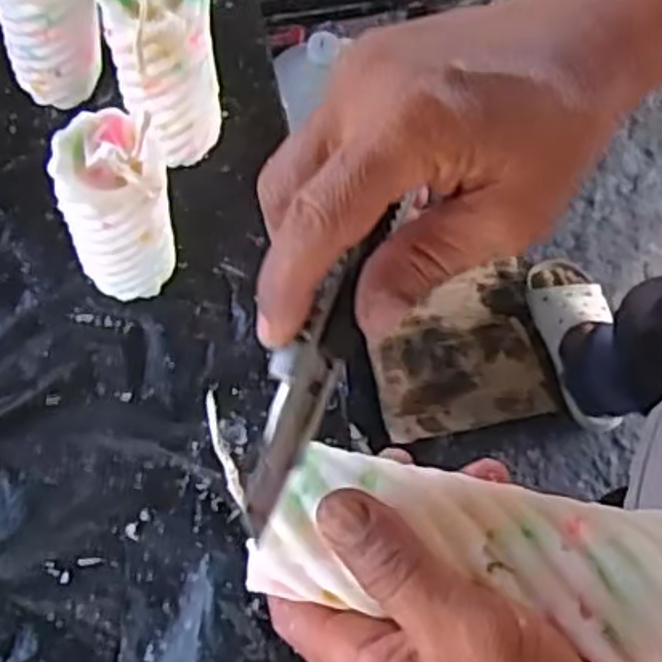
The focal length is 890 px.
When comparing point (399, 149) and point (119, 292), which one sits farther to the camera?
point (119, 292)

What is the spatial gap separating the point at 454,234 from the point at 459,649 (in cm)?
12.3

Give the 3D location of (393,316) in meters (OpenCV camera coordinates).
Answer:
(0.020, -0.005, 0.287)

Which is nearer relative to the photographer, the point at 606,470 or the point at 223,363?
the point at 223,363

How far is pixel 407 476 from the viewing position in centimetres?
30.5

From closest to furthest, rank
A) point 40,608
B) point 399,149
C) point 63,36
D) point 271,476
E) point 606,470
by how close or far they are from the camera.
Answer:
point 399,149
point 271,476
point 63,36
point 40,608
point 606,470

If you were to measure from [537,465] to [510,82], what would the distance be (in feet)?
3.440

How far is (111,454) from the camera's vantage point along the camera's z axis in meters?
0.502

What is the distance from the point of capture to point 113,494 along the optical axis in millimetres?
498

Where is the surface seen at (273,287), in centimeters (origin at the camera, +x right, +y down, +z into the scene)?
(-1.8, -1.3, 26.8)

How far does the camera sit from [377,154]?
0.249 metres

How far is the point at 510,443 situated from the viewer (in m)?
1.261

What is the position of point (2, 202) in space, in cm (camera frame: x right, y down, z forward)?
(-19.9, -7.8, 52.9)

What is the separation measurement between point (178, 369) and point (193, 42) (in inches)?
7.31

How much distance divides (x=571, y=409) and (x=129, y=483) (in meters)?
0.890

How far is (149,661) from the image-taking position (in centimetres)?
48.7

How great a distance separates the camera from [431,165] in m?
0.255

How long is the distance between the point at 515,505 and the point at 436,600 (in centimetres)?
5.2

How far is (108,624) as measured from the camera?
1.622 feet

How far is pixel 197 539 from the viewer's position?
49.6 centimetres

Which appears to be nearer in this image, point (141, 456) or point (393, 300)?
point (393, 300)

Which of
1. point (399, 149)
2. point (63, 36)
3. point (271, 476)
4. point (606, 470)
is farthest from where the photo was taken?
point (606, 470)

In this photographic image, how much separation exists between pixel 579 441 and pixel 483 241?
1041 mm
